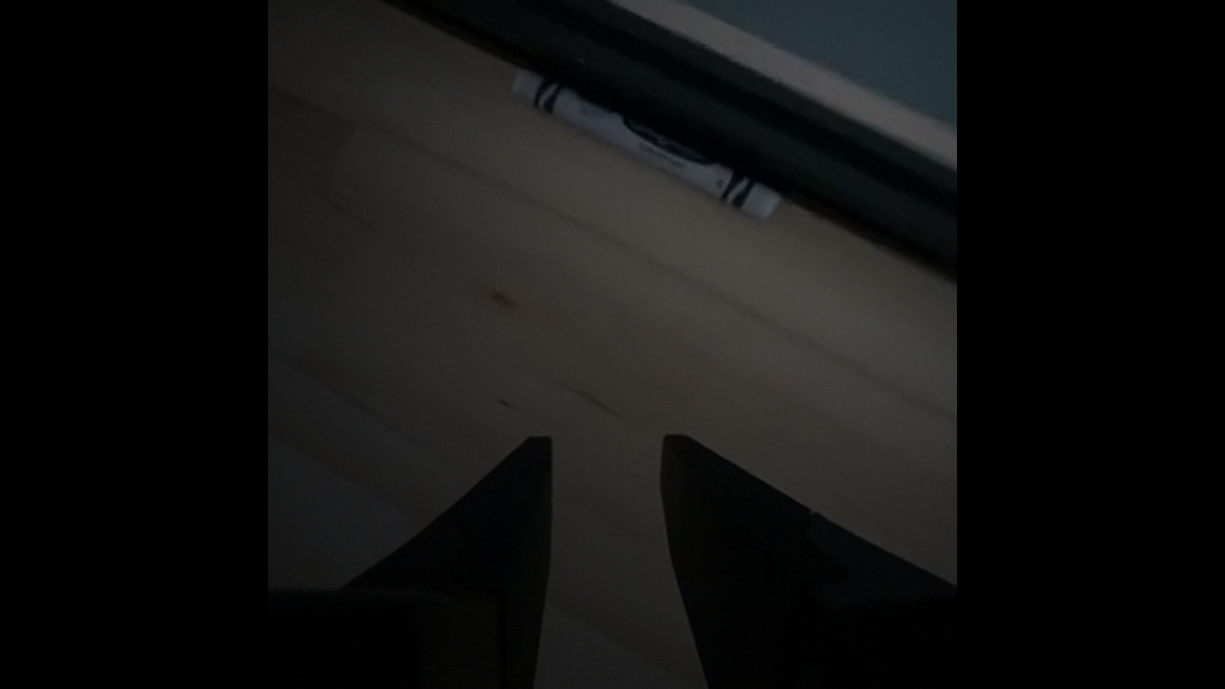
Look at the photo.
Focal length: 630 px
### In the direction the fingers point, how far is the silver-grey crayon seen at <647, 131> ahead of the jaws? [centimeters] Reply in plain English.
Still 9.4 centimetres.

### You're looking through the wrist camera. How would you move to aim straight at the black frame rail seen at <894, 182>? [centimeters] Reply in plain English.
You'd go 7.9 centimetres right and 3.9 centimetres up.

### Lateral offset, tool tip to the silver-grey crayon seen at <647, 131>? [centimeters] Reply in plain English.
1.6 centimetres right, more or less.

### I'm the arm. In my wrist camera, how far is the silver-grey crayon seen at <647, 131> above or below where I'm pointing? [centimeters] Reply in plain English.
Go 5.1 centimetres up.

